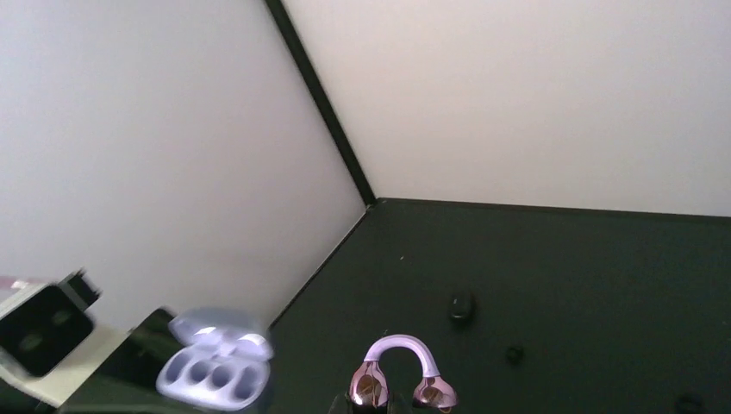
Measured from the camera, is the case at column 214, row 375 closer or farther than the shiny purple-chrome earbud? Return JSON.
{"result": "farther"}
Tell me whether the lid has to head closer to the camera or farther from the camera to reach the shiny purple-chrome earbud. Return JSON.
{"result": "closer"}
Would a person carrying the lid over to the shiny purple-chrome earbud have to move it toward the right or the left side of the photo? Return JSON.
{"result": "right"}
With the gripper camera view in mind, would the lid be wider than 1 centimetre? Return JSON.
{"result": true}
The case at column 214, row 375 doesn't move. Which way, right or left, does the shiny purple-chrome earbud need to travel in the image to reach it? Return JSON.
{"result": "left"}
